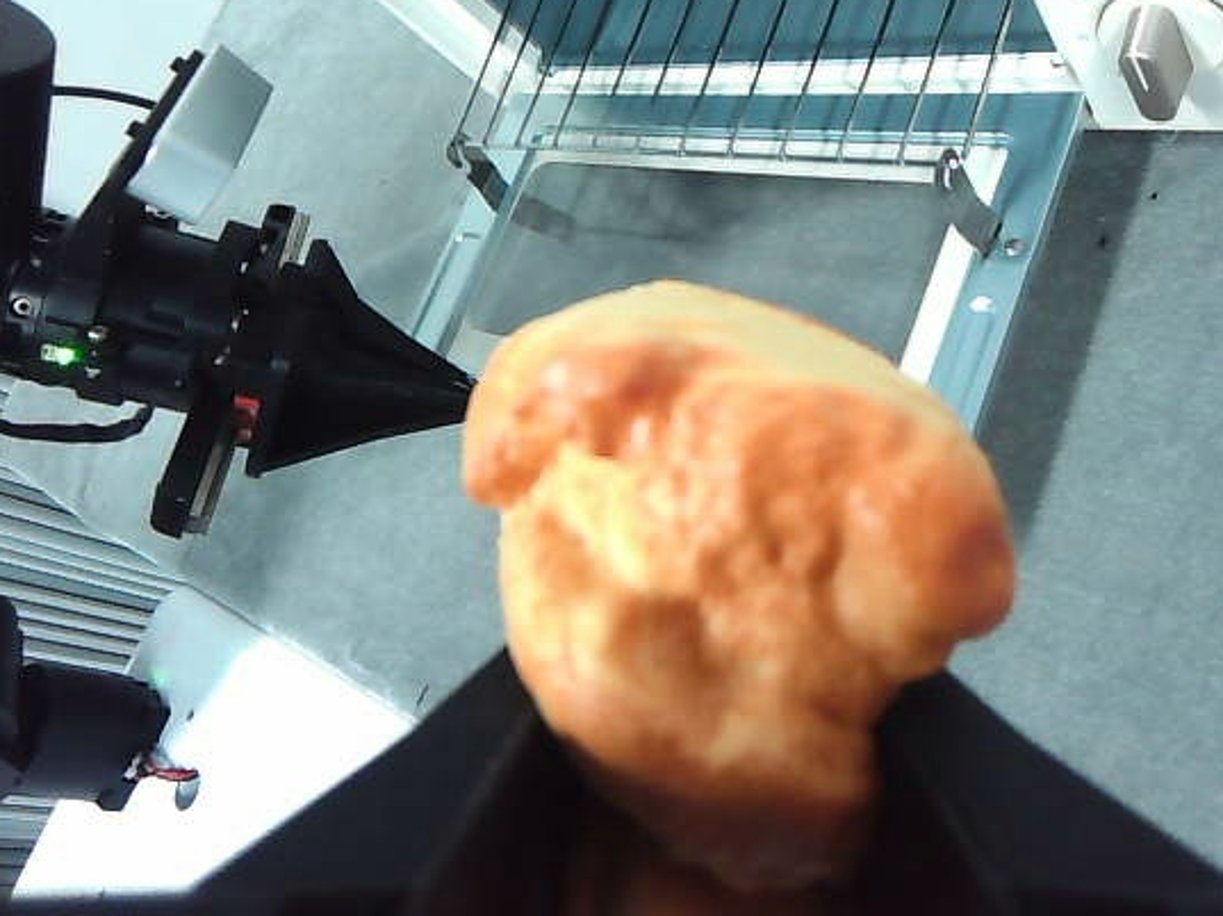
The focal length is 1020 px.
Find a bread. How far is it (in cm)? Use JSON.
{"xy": [732, 563], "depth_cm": 7.9}
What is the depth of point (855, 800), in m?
0.083
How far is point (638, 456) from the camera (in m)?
0.082
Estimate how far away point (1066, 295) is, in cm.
36.2
